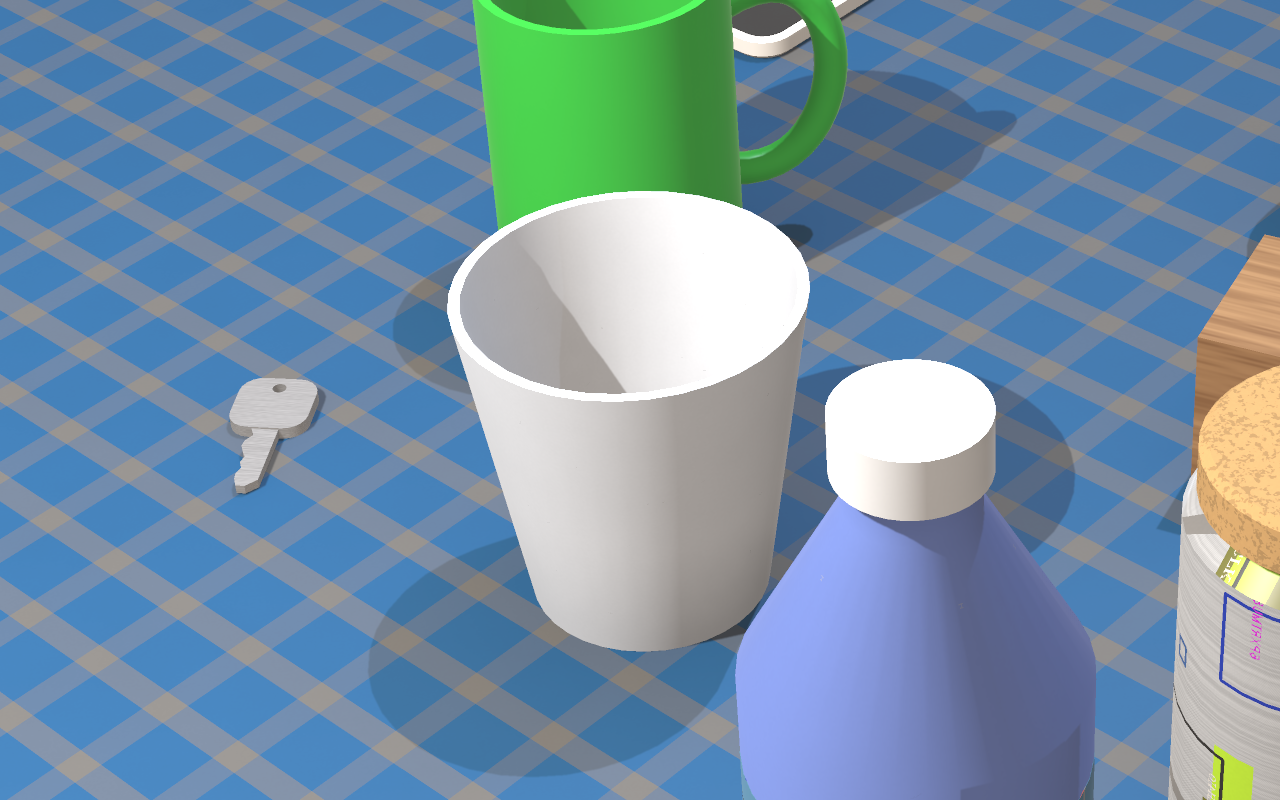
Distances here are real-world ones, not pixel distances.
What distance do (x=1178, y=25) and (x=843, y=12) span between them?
0.110m

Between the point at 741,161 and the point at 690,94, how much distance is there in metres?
0.061

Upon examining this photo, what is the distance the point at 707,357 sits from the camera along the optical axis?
83.2cm

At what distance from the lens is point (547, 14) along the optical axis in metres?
0.932

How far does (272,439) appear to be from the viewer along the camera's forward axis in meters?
0.889

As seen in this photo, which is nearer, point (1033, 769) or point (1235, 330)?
point (1033, 769)

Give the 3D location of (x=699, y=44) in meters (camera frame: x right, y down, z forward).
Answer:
(0.016, -0.098, 0.878)

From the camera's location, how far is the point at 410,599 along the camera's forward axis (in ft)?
2.740

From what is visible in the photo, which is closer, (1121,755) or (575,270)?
(1121,755)

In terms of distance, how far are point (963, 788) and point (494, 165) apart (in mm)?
387

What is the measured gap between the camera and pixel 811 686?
573 millimetres

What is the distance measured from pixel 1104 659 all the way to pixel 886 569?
0.820 ft

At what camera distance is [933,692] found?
0.565 metres

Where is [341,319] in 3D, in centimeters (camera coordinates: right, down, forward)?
(-8.8, -2.4, 93.9)

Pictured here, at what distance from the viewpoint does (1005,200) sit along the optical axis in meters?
0.966

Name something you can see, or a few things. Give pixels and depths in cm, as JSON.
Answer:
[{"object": "bottle", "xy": [915, 621], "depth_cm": 56.3}, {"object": "mug", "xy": [634, 99], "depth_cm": 87.5}]

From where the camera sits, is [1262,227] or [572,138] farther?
[1262,227]

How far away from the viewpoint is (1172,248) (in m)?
0.940
